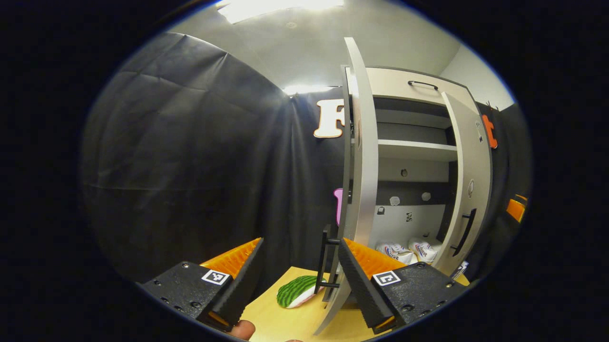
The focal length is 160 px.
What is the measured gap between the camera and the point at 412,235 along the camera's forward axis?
525mm

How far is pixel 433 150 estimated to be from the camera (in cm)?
33.0

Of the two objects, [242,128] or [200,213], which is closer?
[200,213]

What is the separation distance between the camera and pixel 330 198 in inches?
35.10

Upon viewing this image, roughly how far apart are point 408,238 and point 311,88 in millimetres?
1214

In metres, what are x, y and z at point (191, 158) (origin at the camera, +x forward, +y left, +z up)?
(0.362, 0.344, 0.050)

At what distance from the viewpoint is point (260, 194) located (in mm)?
747

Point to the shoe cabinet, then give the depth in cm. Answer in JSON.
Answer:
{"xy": [409, 142], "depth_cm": 33.6}

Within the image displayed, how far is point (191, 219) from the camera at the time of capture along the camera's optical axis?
360 millimetres

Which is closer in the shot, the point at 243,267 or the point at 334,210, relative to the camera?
the point at 243,267

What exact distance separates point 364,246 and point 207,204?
1.654 ft

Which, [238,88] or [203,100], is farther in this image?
[238,88]

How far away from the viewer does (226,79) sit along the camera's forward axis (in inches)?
16.77

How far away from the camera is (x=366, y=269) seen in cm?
7.7

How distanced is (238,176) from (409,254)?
28.72 inches

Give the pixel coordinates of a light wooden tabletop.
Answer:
(304, 318)

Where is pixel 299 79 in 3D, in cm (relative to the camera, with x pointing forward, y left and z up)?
(102.4, 5.2, 86.9)

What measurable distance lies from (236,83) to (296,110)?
1.813 ft

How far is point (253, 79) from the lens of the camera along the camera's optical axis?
0.579 meters
